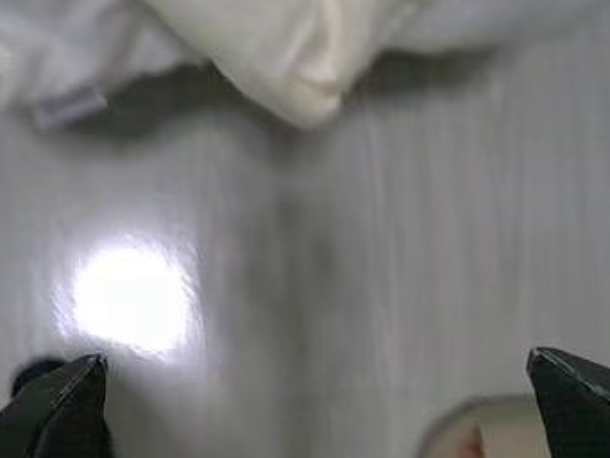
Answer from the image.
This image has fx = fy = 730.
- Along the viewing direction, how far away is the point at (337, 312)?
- Approx. 64.2 centimeters.
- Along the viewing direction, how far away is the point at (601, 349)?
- Approx. 68.8 centimeters.
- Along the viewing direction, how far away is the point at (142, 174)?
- Approx. 61.2 centimeters.
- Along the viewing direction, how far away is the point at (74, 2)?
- Approx. 28.2 centimeters.
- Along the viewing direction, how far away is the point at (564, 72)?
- Approx. 69.2 centimeters.
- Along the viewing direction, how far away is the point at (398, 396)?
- Approx. 64.9 centimeters.
